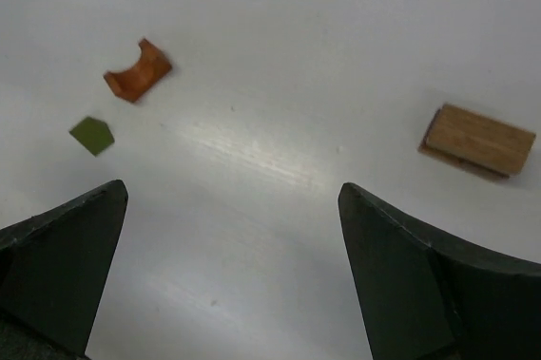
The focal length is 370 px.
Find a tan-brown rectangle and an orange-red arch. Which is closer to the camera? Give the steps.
Tan-brown rectangle: at (478, 141), depth ~ 25.3 cm
Orange-red arch: at (138, 71), depth ~ 38.3 cm
Compare the depths: 25.3 < 38.3
Answer: tan-brown rectangle
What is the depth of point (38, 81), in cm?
44.6
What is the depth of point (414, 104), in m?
0.311
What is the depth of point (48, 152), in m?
0.422
